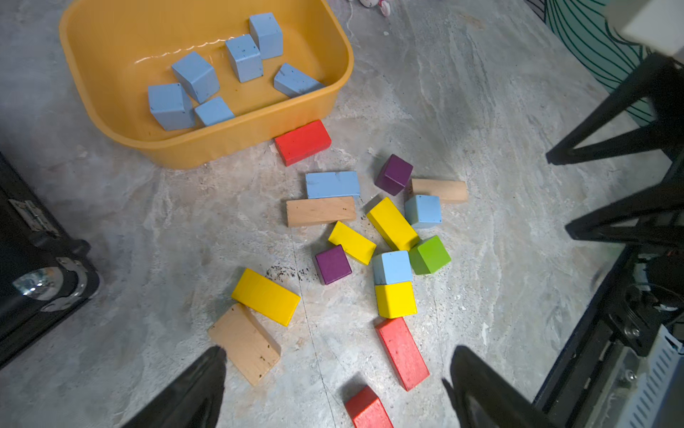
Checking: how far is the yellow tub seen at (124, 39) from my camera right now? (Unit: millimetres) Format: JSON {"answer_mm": 250}
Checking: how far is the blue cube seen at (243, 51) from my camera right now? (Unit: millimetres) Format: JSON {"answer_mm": 270}
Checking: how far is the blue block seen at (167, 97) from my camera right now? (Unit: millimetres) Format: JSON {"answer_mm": 239}
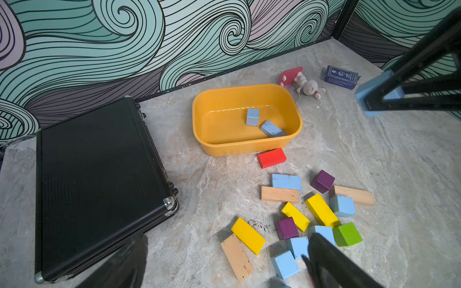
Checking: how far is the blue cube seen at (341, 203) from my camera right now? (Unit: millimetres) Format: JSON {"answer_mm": 307}
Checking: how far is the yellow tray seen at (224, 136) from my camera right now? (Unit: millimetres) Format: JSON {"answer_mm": 418}
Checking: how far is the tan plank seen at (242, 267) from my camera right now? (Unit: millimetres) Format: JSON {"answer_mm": 258}
